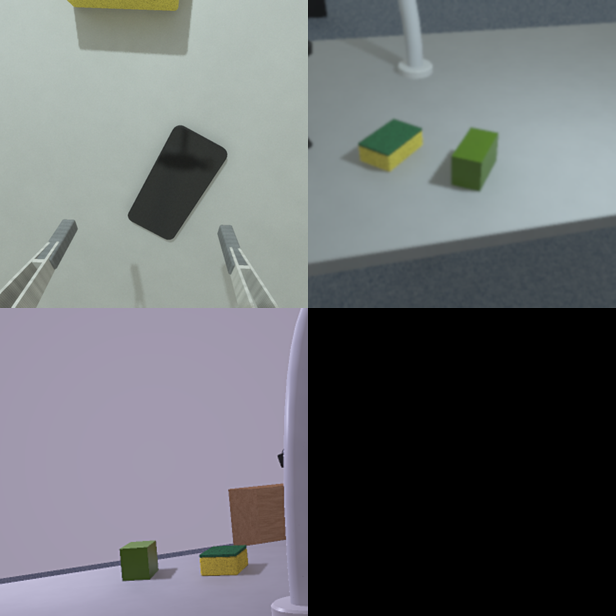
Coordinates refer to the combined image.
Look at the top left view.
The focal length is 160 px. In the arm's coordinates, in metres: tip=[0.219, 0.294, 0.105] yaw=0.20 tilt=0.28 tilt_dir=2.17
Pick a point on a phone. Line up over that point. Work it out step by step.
Phone: pixel (177, 182)
Where the gripper would land: (162, 182)
Offset right in the image ≈ 0.018 m
Offset up in the image ≈ 0.002 m
Image right, in the arm's axes = (cos(yaw), sin(yaw)) = (cos(0.20), sin(0.20)) = (0.980, 0.199)
Image up, in the arm's axes = (-sin(yaw), cos(yaw)) = (-0.199, 0.980)
Move = offset right · image right + offset up · image up = 0.018 · (0.980, 0.199) + 0.002 · (-0.199, 0.980) = (0.017, 0.006) m
Target = tip + move = (0.219, 0.294) + (0.017, 0.006) = (0.236, 0.300) m
Distance to move = √(0.017² + 0.006²) = 0.018 m
Already lined up (within 0.02 m)? 0.018 < 0.02, so yes
